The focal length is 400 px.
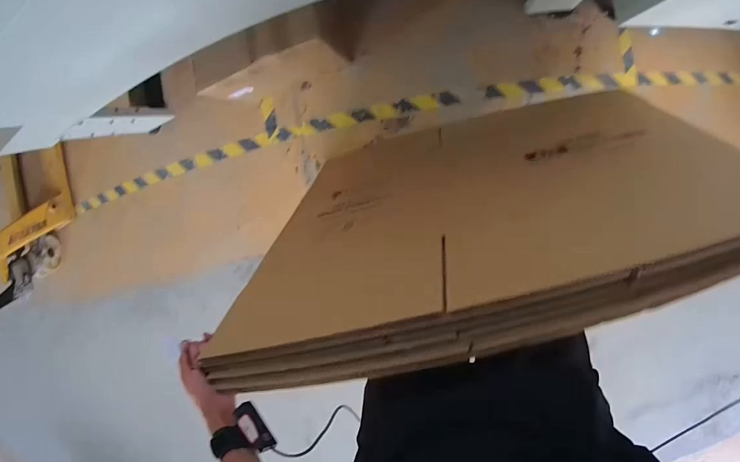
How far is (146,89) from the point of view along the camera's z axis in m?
1.17

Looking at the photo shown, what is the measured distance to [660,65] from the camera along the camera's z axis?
1.10 metres

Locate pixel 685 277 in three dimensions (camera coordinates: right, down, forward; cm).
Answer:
(37.0, 5.5, 36.6)

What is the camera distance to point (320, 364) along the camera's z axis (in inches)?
18.92

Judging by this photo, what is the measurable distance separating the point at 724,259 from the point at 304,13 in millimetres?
957

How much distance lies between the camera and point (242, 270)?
142.9 cm

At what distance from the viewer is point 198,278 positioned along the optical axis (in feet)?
4.83

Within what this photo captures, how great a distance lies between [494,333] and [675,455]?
190.0 centimetres

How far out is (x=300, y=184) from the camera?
1327 millimetres

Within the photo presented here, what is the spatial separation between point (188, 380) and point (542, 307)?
508 mm

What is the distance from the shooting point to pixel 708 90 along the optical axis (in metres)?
0.95

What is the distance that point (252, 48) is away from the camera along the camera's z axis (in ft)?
2.83

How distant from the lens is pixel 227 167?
53.01 inches

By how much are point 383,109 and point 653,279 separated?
3.274 ft

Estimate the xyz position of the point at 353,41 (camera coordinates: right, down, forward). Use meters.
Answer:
(-0.079, -0.600, 1.187)

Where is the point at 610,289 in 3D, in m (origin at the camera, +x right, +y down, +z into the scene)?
(0.270, 0.067, 0.394)
